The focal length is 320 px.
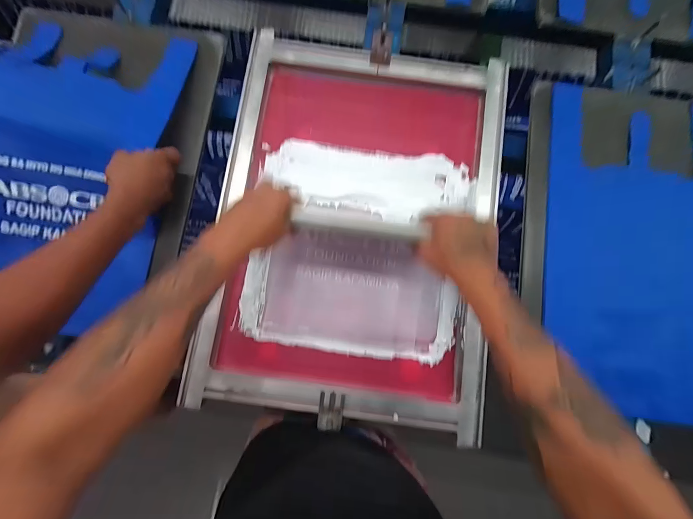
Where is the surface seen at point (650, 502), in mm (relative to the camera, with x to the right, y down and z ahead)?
(222, 178, 237)

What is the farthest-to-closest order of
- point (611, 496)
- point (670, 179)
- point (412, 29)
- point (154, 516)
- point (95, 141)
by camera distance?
point (412, 29), point (95, 141), point (670, 179), point (154, 516), point (611, 496)

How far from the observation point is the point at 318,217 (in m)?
0.57

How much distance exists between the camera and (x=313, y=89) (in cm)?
60.6

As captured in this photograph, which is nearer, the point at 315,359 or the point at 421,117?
the point at 315,359

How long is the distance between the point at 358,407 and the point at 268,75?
0.61 metres

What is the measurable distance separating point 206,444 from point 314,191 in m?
0.49

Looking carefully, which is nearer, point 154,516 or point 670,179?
point 154,516

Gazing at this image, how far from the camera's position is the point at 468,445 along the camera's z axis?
509 millimetres

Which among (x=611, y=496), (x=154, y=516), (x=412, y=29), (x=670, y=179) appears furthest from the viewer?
(x=412, y=29)

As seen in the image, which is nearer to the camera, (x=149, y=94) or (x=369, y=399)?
(x=369, y=399)

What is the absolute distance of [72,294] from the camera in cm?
37.6

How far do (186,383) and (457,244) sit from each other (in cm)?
46.1

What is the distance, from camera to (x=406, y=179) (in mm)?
589

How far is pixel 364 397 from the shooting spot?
20.91 inches

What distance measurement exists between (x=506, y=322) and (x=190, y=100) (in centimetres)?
63.8

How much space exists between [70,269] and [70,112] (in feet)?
1.62

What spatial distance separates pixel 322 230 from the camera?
0.58 m

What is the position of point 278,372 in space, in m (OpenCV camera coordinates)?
(-0.113, 0.188, 0.536)

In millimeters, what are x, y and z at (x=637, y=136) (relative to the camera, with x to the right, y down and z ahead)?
(551, -233, 612)

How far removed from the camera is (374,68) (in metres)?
0.59

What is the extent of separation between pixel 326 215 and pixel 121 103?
0.56 m

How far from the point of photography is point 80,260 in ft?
1.24
